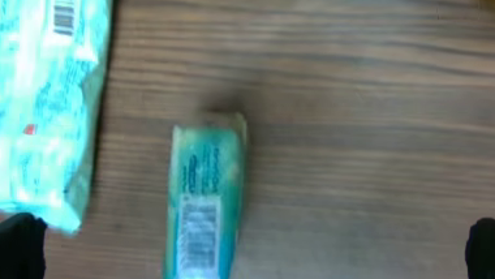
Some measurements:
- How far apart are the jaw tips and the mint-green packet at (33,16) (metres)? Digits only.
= 0.168
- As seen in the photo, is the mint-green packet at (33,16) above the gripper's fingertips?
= yes
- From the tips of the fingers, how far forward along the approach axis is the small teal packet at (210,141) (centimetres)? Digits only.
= 6.9
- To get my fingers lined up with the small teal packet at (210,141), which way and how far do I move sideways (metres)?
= 0.022 to the left
